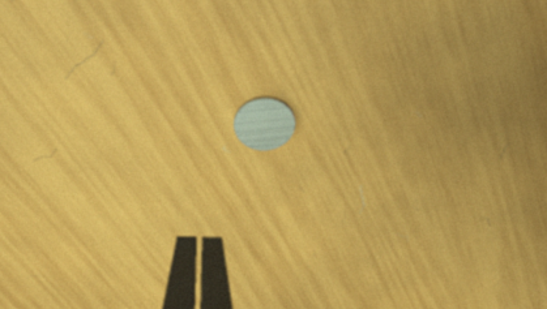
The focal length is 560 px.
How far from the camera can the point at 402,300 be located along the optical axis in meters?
0.221

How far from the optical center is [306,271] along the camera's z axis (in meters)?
0.210

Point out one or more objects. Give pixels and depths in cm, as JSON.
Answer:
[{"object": "coin", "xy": [264, 123], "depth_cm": 17.0}]

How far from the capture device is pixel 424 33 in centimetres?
15.9

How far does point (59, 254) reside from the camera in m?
0.199

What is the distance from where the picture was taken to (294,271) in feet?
0.687

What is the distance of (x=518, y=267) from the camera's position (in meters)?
0.214

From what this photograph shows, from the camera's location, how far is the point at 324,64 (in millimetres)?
162

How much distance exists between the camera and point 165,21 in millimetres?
151
